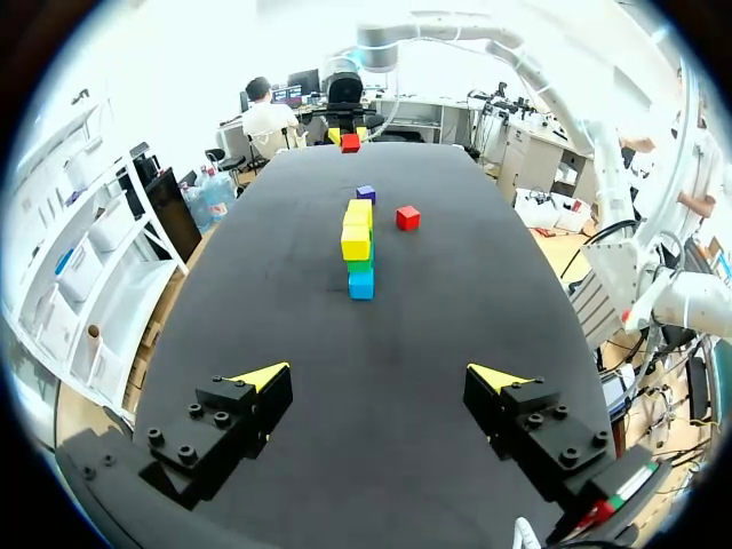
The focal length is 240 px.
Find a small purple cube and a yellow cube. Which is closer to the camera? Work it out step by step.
Small purple cube: at (364, 191), depth ~ 46.2 cm
Yellow cube: at (355, 237), depth ~ 27.6 cm
Compare the depths: 27.6 < 46.2
Closer to the camera: yellow cube
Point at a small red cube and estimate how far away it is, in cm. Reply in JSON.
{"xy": [407, 216], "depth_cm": 40.7}
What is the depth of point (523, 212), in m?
1.664
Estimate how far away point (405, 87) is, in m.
2.102
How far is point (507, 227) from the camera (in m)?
0.443
